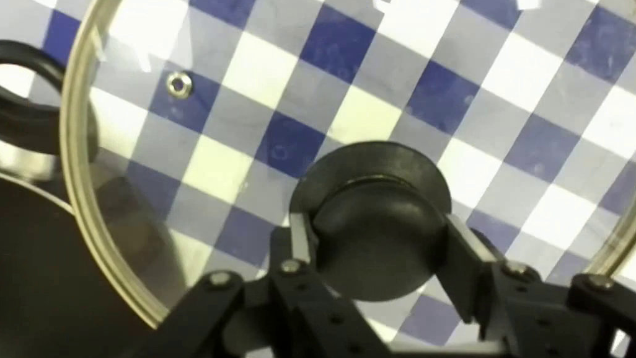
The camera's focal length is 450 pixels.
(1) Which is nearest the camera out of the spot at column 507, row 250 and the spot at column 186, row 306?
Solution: The spot at column 186, row 306
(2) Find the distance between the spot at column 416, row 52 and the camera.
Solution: ~335 millimeters
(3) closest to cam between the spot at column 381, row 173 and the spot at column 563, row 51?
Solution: The spot at column 381, row 173
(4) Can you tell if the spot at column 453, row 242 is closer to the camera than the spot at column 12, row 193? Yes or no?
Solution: Yes
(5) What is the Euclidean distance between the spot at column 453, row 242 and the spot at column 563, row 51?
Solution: ~251 millimeters
